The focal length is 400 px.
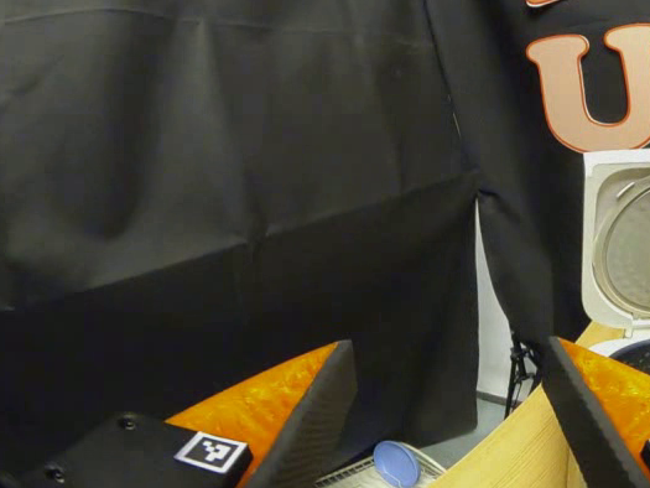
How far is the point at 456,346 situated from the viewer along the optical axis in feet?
3.736

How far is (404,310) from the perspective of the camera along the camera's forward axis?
915mm

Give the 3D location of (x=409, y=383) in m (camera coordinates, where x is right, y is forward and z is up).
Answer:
(0.218, 1.081, -0.468)

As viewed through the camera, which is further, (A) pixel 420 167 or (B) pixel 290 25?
(A) pixel 420 167

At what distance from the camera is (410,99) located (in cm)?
86.1

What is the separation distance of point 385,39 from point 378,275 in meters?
0.617

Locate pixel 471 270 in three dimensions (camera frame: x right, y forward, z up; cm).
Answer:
(42.1, 110.0, -9.6)

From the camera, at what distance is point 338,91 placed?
0.717m

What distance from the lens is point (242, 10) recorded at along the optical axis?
56.4cm

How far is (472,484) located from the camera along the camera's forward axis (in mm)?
401

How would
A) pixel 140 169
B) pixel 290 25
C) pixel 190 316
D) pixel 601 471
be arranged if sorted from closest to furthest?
pixel 601 471 → pixel 140 169 → pixel 190 316 → pixel 290 25

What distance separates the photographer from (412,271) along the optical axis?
2.963ft

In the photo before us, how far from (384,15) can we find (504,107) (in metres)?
0.410

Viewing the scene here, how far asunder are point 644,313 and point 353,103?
66.3 centimetres

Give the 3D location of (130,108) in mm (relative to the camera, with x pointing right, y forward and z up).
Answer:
(-278, 466, 188)

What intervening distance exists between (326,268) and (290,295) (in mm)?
92

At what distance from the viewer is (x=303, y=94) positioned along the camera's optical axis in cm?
66.1

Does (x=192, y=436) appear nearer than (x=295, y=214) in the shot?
Yes

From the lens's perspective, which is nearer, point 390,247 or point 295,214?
point 295,214

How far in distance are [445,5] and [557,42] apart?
0.371 metres

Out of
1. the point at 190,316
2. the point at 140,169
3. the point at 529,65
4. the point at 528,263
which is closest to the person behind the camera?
the point at 140,169

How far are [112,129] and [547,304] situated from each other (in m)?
1.148

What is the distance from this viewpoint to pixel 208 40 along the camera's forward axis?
0.528m
